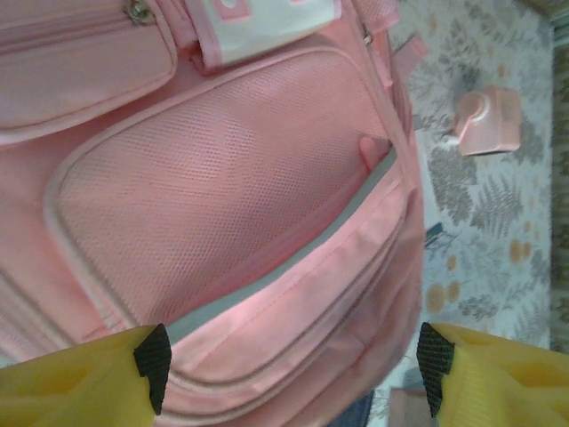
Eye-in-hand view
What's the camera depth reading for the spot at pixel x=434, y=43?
42.4 centimeters

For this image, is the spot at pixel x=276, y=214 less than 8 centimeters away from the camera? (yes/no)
No

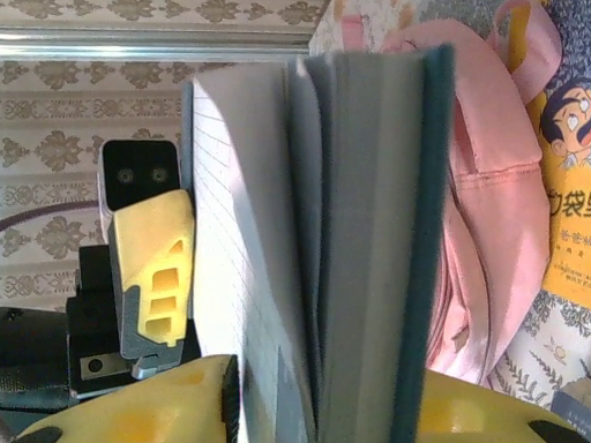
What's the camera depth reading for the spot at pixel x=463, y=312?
27.3 centimeters

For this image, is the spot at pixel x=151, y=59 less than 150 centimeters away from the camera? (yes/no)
Yes

